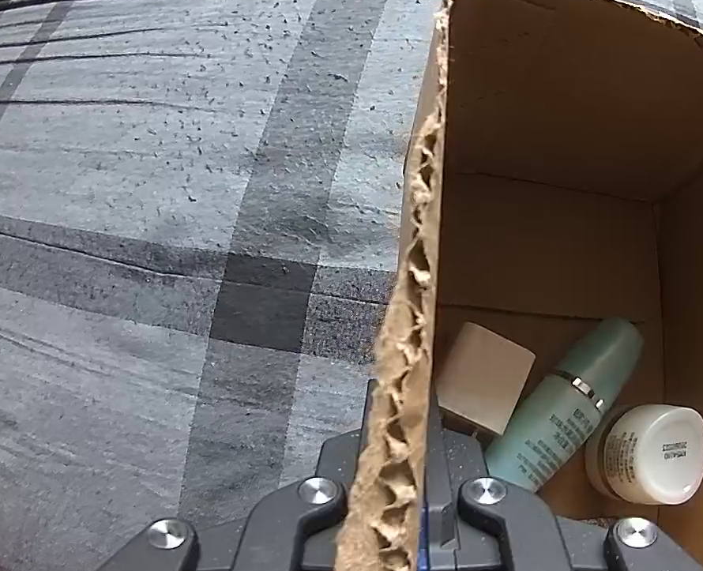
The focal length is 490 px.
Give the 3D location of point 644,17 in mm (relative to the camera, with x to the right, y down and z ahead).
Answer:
(93, -87, 118)

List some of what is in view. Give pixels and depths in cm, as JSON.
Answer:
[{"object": "white block", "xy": [482, 376], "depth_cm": 16.9}, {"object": "green bottle", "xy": [571, 400], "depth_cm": 16.9}, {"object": "white jar", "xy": [654, 455], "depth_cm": 15.0}]

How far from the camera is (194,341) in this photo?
21.6 centimetres

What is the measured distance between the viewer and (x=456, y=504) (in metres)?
0.082

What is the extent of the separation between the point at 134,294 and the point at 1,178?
0.153 m

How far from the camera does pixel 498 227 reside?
22.0 centimetres

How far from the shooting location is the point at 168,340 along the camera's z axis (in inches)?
8.54

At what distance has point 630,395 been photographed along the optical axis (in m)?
0.196

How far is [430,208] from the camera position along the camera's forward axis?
9.4 cm

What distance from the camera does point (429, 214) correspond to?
9.3cm

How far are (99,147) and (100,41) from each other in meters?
0.097

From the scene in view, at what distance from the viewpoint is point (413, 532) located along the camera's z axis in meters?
0.071

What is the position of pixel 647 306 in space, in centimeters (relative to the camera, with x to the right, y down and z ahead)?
(14.7, 1.3, 21.0)

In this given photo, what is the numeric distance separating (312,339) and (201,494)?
90mm

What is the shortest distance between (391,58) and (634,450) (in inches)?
8.74
